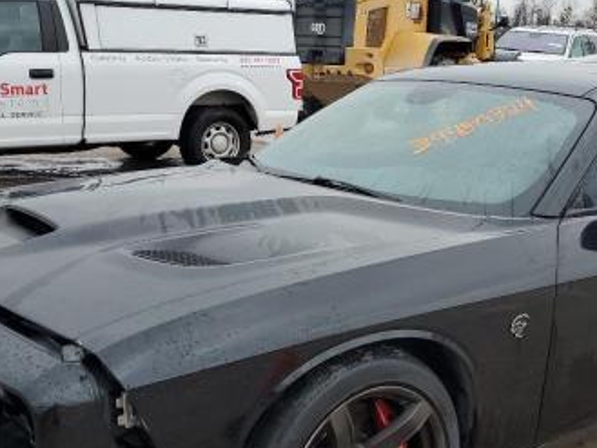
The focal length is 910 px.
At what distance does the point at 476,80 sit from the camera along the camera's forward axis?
3591mm

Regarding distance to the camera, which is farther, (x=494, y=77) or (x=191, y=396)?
(x=494, y=77)

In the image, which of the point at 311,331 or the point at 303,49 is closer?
the point at 311,331

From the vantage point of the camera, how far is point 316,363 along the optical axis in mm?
2253

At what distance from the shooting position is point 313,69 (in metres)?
14.4

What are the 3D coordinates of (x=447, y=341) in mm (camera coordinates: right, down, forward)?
(413, 327, 2499)

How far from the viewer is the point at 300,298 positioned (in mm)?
2265

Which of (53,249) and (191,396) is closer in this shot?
(191,396)

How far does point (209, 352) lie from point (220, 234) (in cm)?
58

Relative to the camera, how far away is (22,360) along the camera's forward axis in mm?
2045

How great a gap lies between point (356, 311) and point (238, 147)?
8.10m

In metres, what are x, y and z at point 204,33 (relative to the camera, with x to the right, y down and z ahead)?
(-1.00, -2.03, 9.93)

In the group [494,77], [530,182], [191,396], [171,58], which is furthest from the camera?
[171,58]

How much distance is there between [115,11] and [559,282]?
24.6 feet

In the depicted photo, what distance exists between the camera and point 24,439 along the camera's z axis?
2097 millimetres

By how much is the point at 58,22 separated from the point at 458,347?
24.4 feet

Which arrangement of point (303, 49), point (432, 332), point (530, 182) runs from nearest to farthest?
point (432, 332)
point (530, 182)
point (303, 49)

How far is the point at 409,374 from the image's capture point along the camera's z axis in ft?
7.89

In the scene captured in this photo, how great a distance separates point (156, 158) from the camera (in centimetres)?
1142

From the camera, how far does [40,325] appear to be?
6.94 ft

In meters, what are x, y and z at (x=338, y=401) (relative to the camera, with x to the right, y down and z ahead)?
(0.10, 0.45, 2.27)

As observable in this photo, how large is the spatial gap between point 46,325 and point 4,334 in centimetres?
11

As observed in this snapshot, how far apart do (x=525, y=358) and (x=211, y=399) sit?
3.48ft
